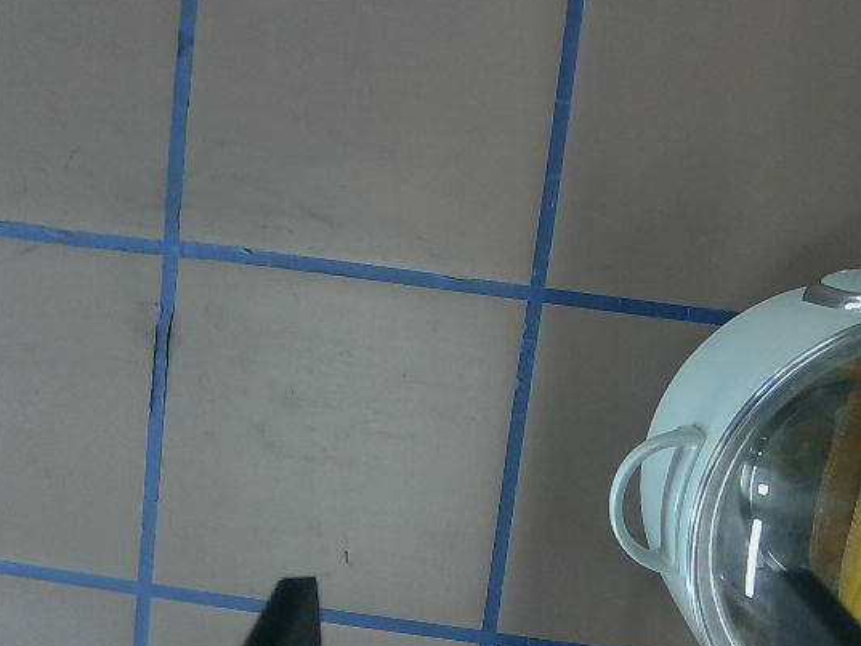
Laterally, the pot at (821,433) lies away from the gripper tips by 19.1 cm to the right.
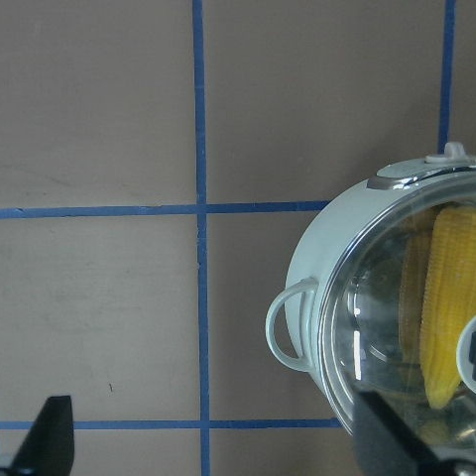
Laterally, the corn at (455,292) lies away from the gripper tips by 22.3 cm to the right.
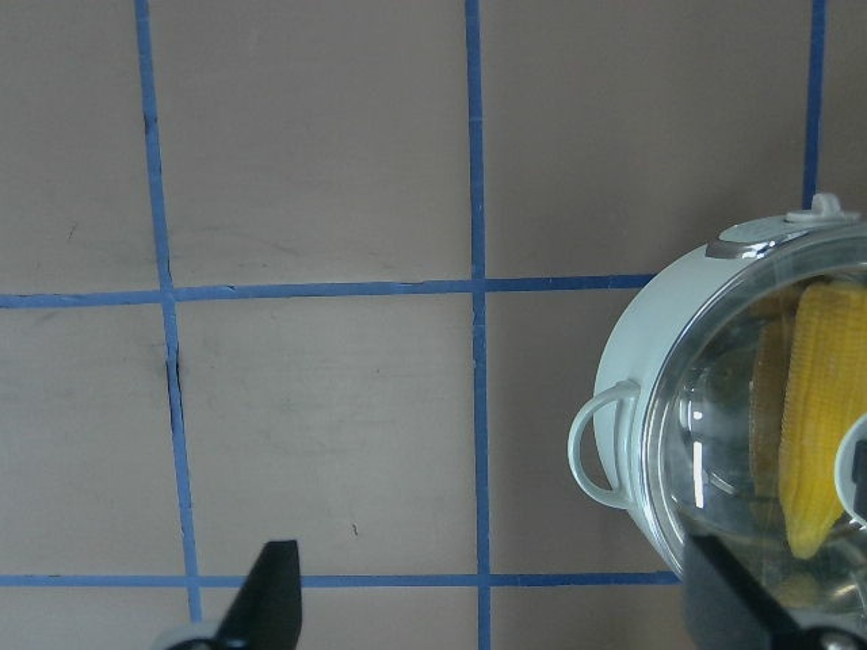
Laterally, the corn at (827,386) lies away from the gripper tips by 22.5 cm to the right.
